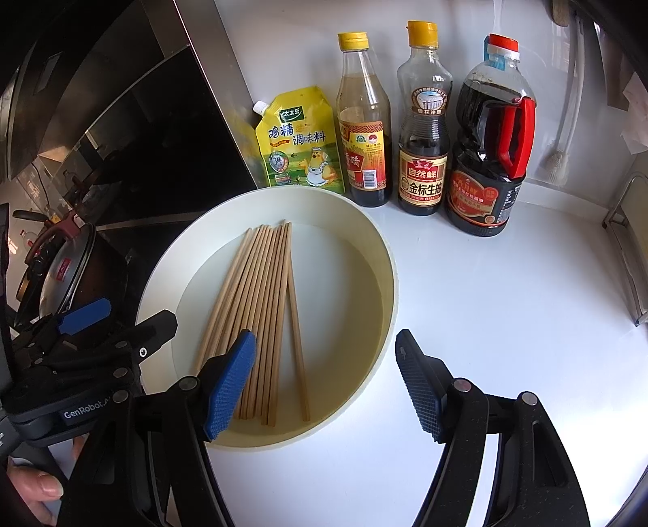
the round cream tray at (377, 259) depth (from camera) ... 244mm
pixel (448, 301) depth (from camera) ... 258mm
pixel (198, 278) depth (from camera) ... 315mm
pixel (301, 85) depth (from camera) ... 274mm
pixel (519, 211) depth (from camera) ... 303mm
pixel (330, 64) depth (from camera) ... 239mm
